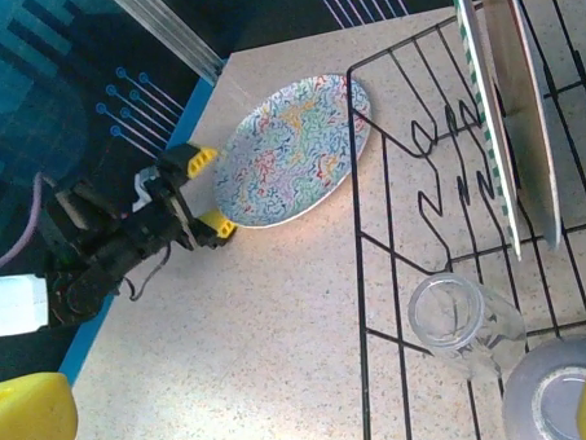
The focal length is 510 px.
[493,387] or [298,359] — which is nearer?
[493,387]

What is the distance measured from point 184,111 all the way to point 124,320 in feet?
1.347

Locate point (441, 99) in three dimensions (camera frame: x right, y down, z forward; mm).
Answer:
(175, -142, 585)

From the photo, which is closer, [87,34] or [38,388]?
[38,388]

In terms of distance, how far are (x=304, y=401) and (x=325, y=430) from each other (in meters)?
0.038

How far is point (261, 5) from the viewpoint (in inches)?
31.13

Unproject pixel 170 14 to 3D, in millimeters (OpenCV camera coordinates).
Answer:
(-216, -360, 891)

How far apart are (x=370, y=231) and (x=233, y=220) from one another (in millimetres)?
206

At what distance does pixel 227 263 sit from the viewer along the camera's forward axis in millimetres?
683

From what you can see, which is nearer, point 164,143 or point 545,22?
point 545,22

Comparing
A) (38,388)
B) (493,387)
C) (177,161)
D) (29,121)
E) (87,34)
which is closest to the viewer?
(38,388)

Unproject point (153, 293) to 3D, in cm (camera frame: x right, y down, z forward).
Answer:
(-20.3, 10.6, 75.1)

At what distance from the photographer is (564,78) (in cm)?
49.9

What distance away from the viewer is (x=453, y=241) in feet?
1.620

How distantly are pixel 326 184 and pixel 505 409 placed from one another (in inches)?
13.70

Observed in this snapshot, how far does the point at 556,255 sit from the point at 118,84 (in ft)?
2.403

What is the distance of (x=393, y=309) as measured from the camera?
0.502 metres

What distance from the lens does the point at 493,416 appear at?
1.321 feet

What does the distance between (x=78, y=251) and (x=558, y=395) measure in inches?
18.23

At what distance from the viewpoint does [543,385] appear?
310 mm

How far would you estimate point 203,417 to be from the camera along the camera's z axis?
1.924 ft

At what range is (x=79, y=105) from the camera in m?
0.822

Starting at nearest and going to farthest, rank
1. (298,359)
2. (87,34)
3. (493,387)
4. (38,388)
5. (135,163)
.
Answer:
(38,388)
(493,387)
(298,359)
(87,34)
(135,163)
